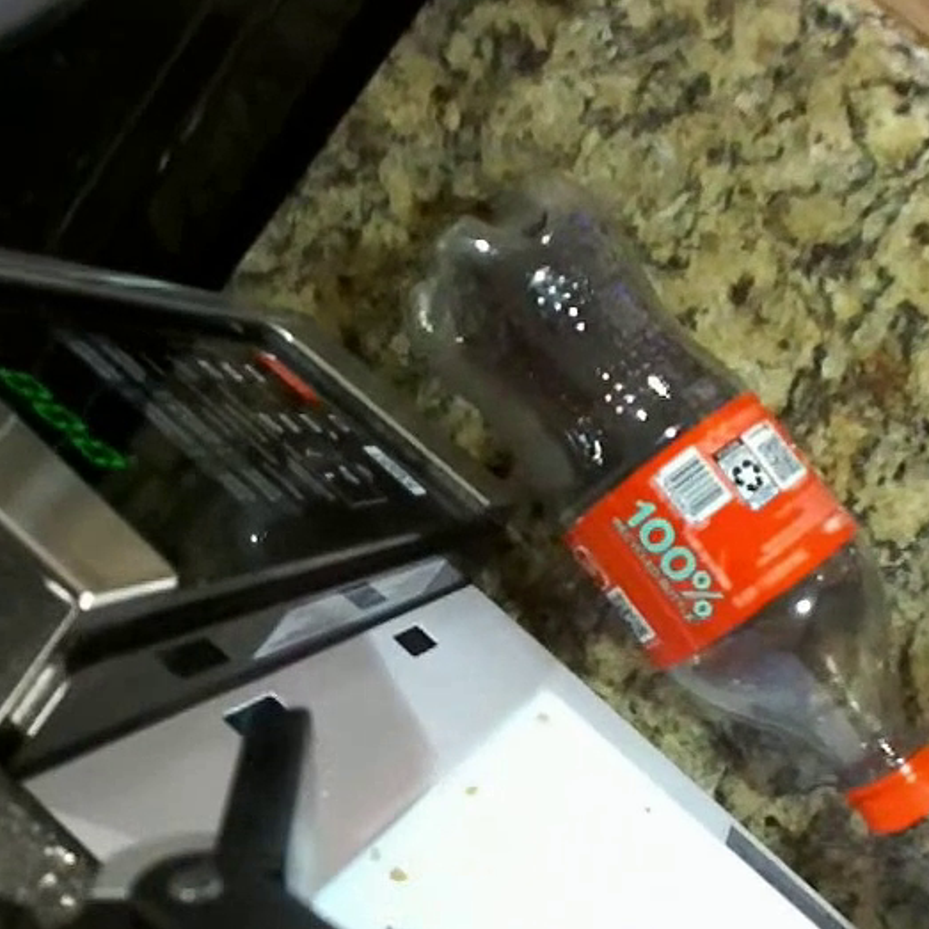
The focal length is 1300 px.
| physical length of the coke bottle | 220 mm |
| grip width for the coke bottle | 71 mm |
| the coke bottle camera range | 362 mm |
